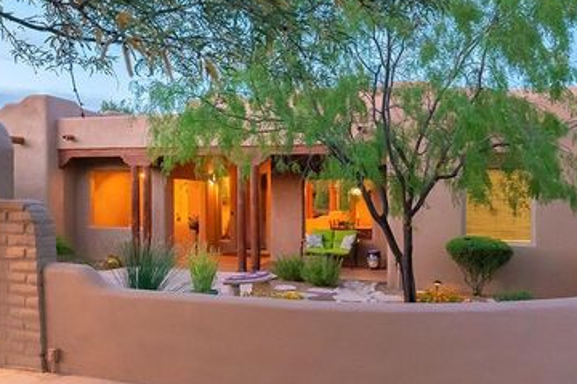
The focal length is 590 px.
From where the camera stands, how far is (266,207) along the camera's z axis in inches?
614

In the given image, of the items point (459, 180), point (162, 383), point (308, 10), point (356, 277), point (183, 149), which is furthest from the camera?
point (356, 277)

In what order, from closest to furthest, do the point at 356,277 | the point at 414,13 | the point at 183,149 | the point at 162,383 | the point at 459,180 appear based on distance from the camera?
the point at 414,13, the point at 162,383, the point at 459,180, the point at 183,149, the point at 356,277

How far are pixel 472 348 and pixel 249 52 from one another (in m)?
3.10

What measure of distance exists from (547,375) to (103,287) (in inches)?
164

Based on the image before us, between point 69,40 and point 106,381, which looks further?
point 106,381

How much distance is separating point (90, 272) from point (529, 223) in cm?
828

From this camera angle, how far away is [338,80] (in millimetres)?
6929

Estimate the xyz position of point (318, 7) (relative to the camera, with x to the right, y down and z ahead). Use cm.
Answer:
(19, -125, 405)

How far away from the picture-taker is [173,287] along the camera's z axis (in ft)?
32.8

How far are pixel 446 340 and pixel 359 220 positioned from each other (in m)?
10.5

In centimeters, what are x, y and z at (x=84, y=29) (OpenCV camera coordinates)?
(-142, -112, 405)

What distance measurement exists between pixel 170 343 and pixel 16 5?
3152 mm

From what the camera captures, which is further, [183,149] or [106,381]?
[183,149]

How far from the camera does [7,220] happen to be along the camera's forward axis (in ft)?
19.4

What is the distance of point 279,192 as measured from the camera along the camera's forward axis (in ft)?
47.3

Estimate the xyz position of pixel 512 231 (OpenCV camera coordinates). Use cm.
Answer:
(414, 75, 1115)

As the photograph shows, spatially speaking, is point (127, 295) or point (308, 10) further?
point (127, 295)

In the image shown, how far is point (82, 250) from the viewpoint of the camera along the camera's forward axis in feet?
50.2

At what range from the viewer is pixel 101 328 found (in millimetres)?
5643

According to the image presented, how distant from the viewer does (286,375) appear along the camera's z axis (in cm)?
508

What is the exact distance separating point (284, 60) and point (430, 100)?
3515mm

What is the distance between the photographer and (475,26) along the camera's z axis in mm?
6890
